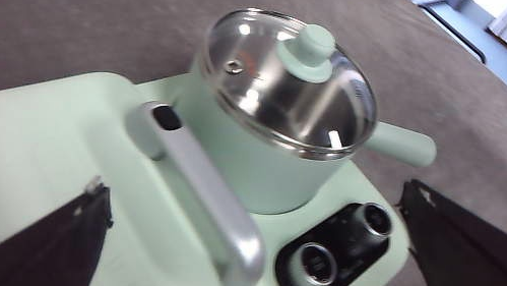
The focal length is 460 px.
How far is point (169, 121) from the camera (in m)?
0.311
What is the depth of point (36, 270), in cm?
8.8
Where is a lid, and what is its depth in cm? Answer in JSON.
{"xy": [277, 72], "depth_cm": 35.0}
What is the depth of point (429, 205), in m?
0.103
